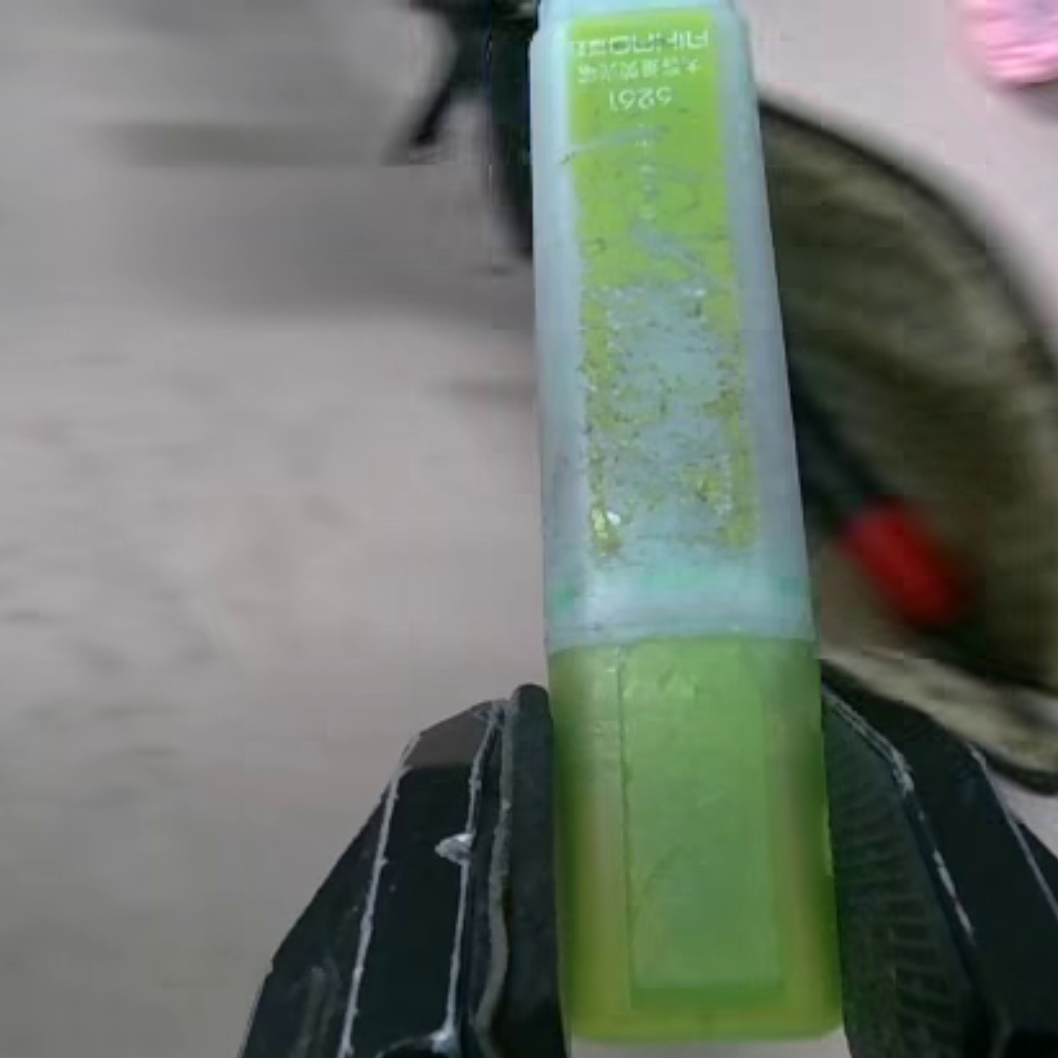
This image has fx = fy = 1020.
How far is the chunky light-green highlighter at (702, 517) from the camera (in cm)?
9.9
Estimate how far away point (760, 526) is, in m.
0.09
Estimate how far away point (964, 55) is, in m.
0.39
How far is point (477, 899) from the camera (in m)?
0.07
